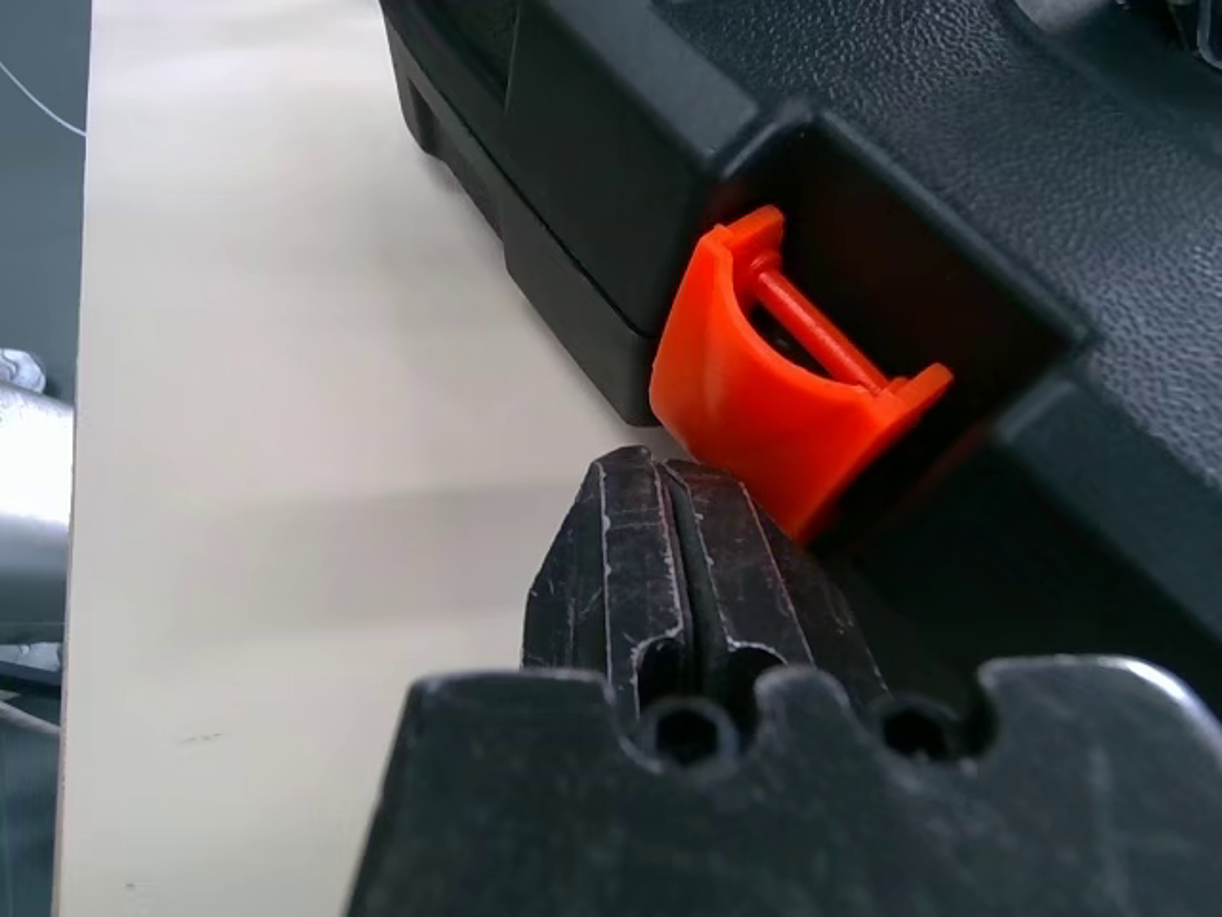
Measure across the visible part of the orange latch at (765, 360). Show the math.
Physical span ≈ 2.8 cm
Endpoints: (680, 281), (873, 460)
Span in pixels = √((873 - 680)² + (460 - 281)²) = 263 px
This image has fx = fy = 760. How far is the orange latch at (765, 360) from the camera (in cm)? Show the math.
Distance = focal length × physical span / span in pixels = 760 × 2.8 / 263 = 8.1 cm
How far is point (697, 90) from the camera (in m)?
0.079
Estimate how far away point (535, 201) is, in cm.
10.7
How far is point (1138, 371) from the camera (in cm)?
6.5
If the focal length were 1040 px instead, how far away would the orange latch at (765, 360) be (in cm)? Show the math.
Distance = focal length × physical span / span in pixels = 1040 × 2.8 / 263 = 11.1 cm
